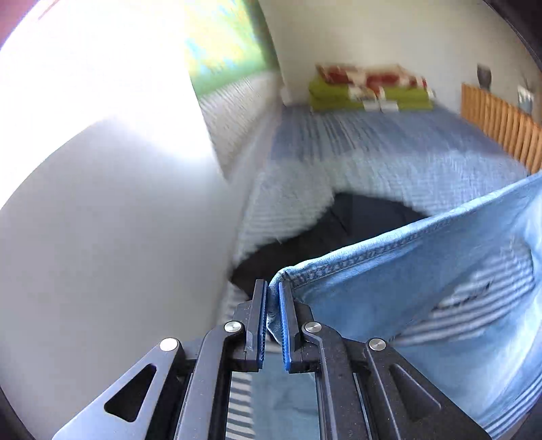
Which is farther out, the point at (394, 160) or the point at (434, 177)? point at (394, 160)
Which object has the greater depth, the point at (152, 219) or the point at (356, 120)? point at (356, 120)
What depth would a depth sensor at the camera report for the point at (220, 91) (m)? Digits only. 0.439
Give me the range from the camera to the point at (404, 88). Report lengths in m. Digits only. 0.965
Tell me the distance from the viewpoint to the point at (368, 144). Report lengths in m. Digits only. 0.761
Please give distance of the point at (394, 160) from the point at (220, 91). Report lengths in m. Digits only. 0.628
